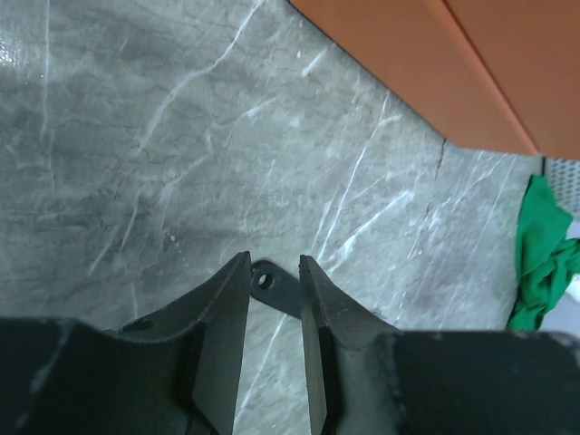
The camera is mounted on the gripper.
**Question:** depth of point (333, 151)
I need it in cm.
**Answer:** approx. 23.6 cm

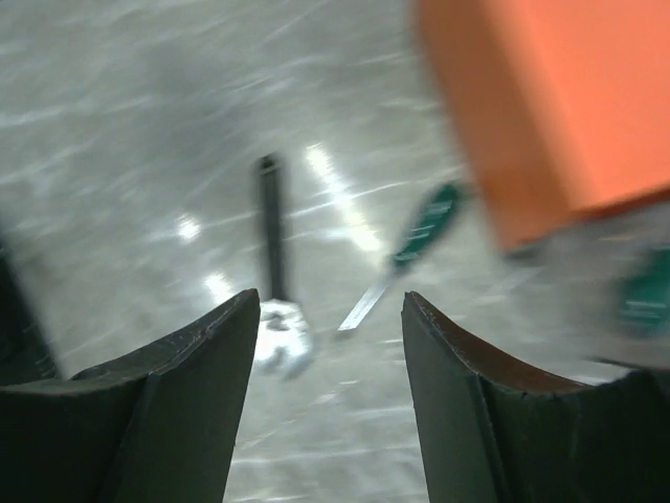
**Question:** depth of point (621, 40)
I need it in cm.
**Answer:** approx. 21.7 cm

